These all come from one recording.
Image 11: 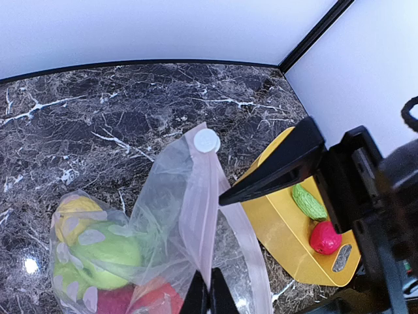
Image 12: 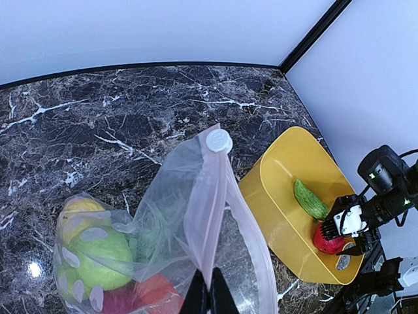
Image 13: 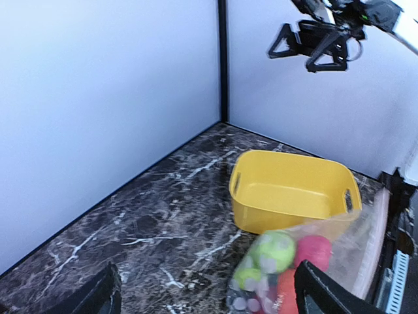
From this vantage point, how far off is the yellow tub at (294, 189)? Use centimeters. 62.0 cm.
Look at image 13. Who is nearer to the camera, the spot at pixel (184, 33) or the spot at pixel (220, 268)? The spot at pixel (220, 268).
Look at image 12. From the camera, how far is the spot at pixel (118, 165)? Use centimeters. 37.6 cm.
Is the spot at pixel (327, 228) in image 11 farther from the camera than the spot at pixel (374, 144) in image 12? Nope.
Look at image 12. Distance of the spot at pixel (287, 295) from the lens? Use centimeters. 38.2 cm.
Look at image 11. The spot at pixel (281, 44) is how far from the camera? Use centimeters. 66.8 cm.
